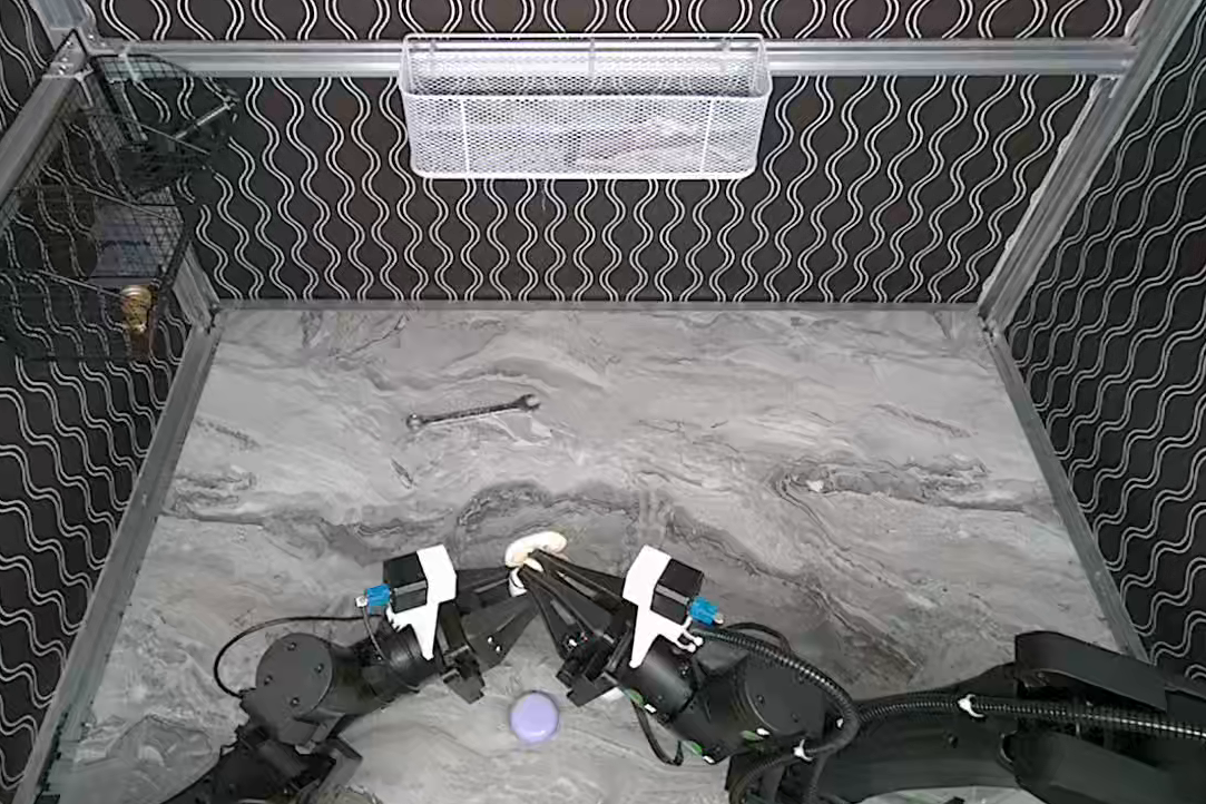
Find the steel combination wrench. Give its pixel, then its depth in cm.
(521, 399), 111.8 cm
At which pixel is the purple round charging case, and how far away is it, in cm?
(535, 718), 84.5 cm
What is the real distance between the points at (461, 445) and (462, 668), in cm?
47.5
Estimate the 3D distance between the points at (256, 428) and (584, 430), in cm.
43.2
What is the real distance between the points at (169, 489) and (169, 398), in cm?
20.2
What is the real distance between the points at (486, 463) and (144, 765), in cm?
48.7
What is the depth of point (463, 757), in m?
0.84
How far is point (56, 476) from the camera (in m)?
0.92
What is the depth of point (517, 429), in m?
1.09
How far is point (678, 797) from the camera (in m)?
0.81
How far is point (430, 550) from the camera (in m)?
0.60
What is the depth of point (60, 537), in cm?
92.2
